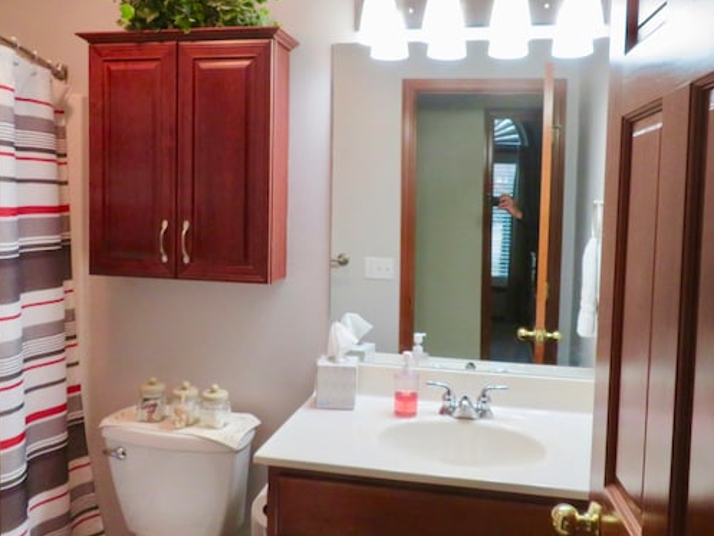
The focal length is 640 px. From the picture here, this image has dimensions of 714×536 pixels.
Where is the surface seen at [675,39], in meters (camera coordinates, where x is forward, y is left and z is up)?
(0.74, -0.38, 0.27)

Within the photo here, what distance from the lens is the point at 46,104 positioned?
197 cm

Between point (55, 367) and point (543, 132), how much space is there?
5.44 ft

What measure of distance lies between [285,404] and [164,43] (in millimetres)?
1185

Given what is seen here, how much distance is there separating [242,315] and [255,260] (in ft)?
1.03

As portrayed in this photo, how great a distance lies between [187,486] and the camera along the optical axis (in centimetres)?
191

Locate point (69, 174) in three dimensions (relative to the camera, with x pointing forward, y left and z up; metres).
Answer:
(2.16, 0.97, 0.32)

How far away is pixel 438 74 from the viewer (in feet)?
6.29

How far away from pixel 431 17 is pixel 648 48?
1.12m

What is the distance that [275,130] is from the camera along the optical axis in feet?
6.14

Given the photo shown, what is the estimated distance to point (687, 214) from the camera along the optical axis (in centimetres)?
70

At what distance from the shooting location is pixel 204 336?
2.17 m

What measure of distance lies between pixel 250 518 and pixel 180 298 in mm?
764

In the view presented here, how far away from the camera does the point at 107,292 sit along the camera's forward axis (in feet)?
7.24

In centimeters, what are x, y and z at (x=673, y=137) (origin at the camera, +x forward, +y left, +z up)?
(75, -37, 15)

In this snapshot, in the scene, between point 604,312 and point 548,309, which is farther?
point 548,309

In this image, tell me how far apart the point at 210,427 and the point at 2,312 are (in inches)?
25.8

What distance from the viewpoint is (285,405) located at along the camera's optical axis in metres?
2.13

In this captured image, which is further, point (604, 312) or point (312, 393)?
point (312, 393)

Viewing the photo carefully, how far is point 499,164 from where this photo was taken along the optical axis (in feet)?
6.22
